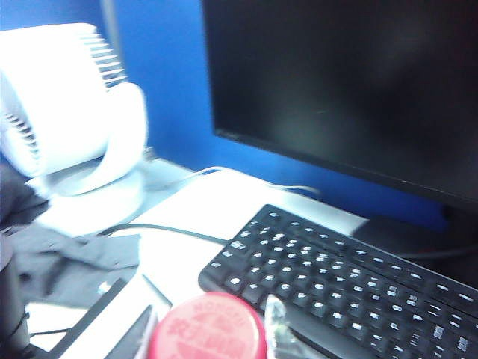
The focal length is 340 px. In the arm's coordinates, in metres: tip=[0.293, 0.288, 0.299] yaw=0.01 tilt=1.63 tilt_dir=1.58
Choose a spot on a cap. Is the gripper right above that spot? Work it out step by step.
Cap: at (208, 329)
Going straight down, the gripper lands at: (211, 310)
Gap right in the image ≈ 0.000 m
Gap up in the image ≈ -0.008 m
Image right, in the arm's axes = (cos(yaw), sin(yaw)) = (cos(0.01), sin(0.01)) = (1.000, 0.010)
Image up, in the arm's axes = (-sin(yaw), cos(yaw)) = (-0.010, 1.000)
Move = gap right × image right + gap up × image up = 0.000 × (1.000, 0.010) + (-0.008) × (-0.010, 1.000) = (0.000, -0.008) m
Goal = tip + move = (0.293, 0.288) + (0.000, -0.008) = (0.293, 0.280) m
Distance to move = √(0.000² + (-0.008)²) = 0.008 m
Lined up (within 0.02 m)? 0.008 < 0.02, so yes
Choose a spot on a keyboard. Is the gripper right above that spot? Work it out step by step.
Keyboard: at (351, 280)
Going straight down, the gripper lands at: (211, 310)
Gap right in the image ≈ 0.116 m
Gap up in the image ≈ 0.199 m
Image right, in the arm's axes = (cos(yaw), sin(yaw)) = (cos(0.01), sin(0.01)) = (1.000, 0.010)
Image up, in the arm's axes = (-sin(yaw), cos(yaw)) = (-0.010, 1.000)
Move = gap right × image right + gap up × image up = 0.116 × (1.000, 0.010) + 0.199 × (-0.010, 1.000) = (0.114, 0.200) m
Goal = tip + move = (0.293, 0.288) + (0.114, 0.200) = (0.407, 0.488) m
Distance to move = √(0.114² + 0.200²) = 0.230 m
Lined up (within 0.02 m)? 0.230 ≥ 0.02, so no
